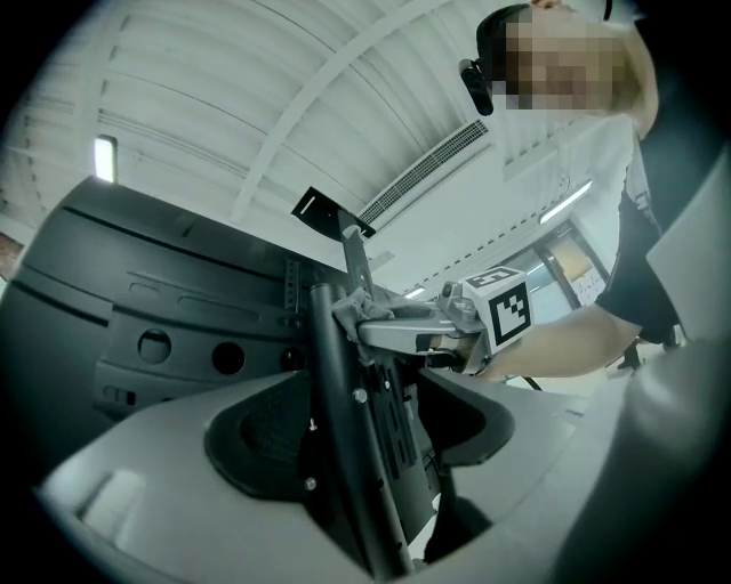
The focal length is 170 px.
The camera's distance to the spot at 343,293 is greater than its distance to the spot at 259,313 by 4.1 centimetres.
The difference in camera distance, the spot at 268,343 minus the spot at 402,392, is -11.1 centimetres.
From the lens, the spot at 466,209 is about 155.6 centimetres away.
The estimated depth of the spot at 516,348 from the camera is 15.2 centimetres.
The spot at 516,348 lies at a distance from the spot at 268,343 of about 27.2 centimetres.
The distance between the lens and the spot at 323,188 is 142.1 centimetres.
